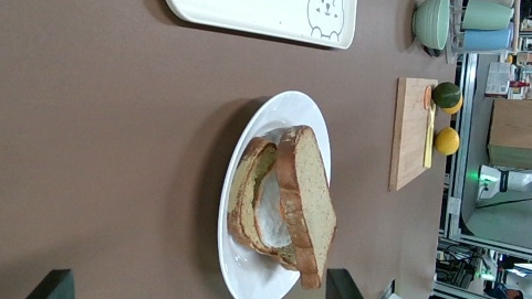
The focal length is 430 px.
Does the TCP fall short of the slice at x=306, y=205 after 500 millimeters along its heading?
no

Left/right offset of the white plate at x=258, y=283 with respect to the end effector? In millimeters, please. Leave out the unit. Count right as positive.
40

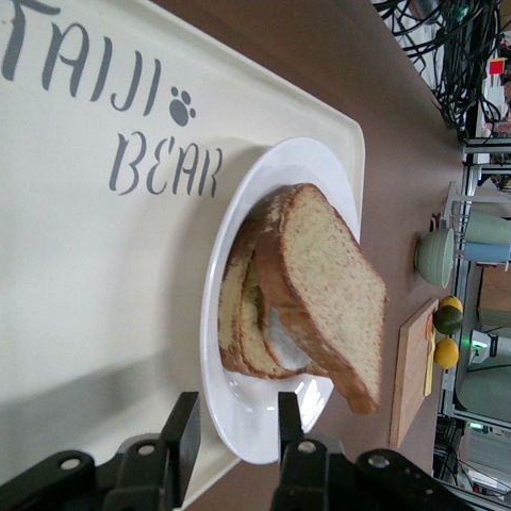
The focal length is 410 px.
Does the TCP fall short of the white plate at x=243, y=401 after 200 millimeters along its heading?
no

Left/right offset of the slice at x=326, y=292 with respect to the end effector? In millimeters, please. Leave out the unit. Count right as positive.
49

